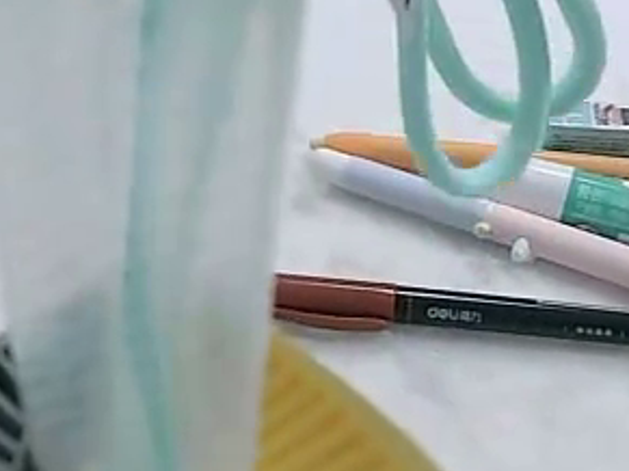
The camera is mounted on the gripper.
Range to the surface at (537, 413)? Measure in centimetres. Reply in plain English.
The distance between the lens and the surface at (537, 413) is 26.7 centimeters.
Estimate the distance from the camera to the surface at (593, 230). Measure in centimetres. Reply in plain English.
In this image, the depth of the surface at (593, 230) is roughly 29.9 centimeters.
Which of these is closer to the viewer: the surface at (342, 158) or the surface at (597, 316)? Reply in plain English.
Between the surface at (342, 158) and the surface at (597, 316), the one more in the foreground is the surface at (597, 316).
